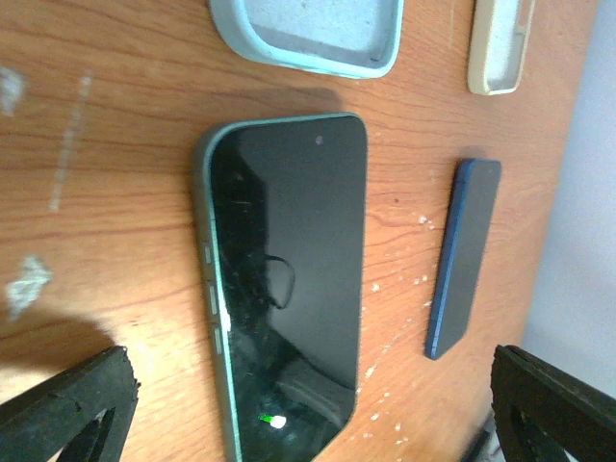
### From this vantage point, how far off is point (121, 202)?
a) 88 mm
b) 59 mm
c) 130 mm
a

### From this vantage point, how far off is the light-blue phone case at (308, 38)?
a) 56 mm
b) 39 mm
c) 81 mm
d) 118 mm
d

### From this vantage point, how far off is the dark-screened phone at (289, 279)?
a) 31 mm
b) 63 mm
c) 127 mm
c

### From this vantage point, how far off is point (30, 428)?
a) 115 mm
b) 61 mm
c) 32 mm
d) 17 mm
b

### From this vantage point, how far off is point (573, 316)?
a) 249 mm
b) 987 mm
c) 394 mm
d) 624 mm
d

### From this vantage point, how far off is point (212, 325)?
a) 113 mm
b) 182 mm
a

